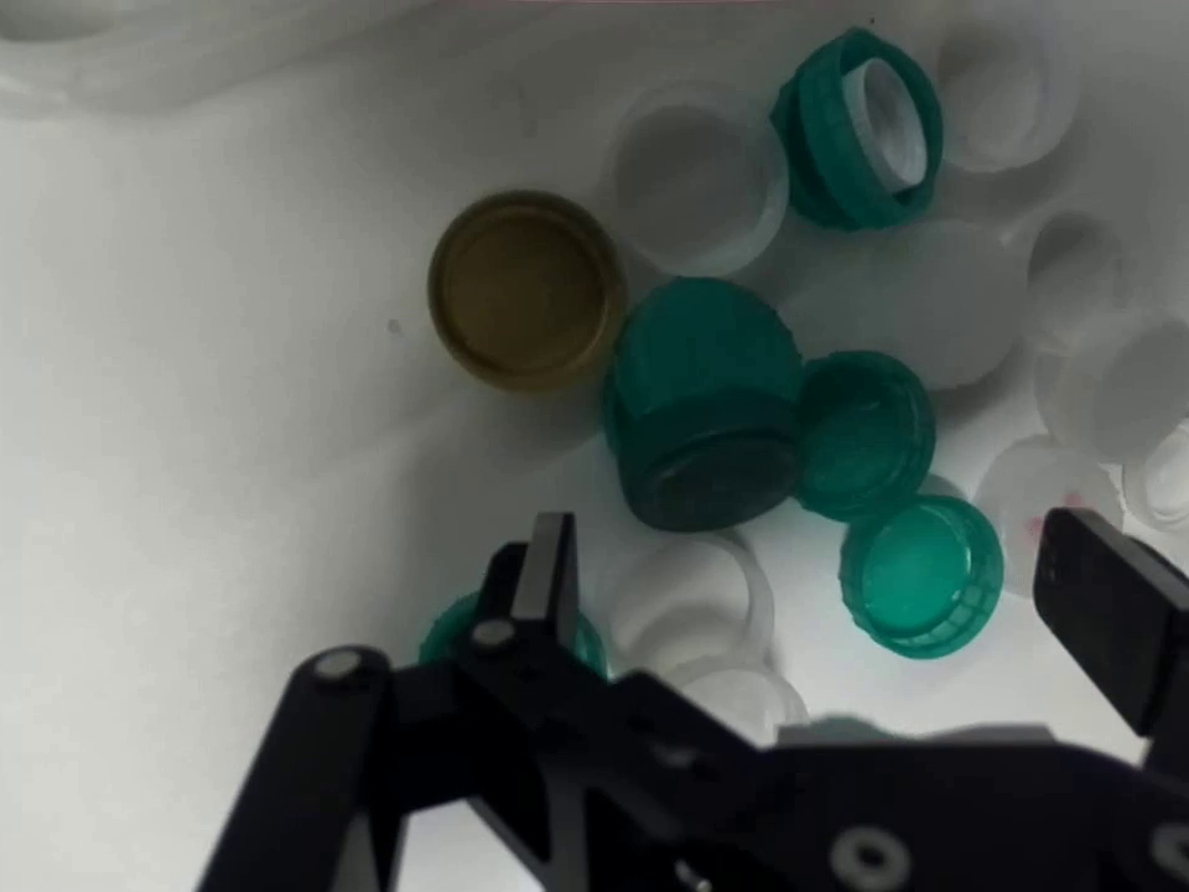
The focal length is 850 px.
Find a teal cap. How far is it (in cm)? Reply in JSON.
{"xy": [923, 555], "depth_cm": 21.2}
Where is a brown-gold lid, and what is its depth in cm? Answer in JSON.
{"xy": [526, 276], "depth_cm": 17.6}
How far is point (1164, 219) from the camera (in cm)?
22.7
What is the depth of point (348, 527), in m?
0.18
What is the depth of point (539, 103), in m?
0.18
